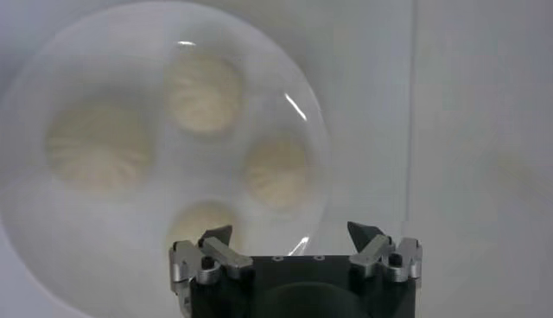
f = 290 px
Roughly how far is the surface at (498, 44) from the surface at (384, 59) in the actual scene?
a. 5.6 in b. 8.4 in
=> b. 8.4 in
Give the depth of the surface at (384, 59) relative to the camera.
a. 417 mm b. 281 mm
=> a. 417 mm
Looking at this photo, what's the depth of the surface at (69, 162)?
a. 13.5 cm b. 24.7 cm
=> b. 24.7 cm
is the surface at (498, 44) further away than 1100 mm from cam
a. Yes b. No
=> b. No
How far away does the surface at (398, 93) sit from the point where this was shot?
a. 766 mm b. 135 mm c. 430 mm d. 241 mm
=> c. 430 mm
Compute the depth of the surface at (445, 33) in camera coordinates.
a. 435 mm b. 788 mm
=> a. 435 mm
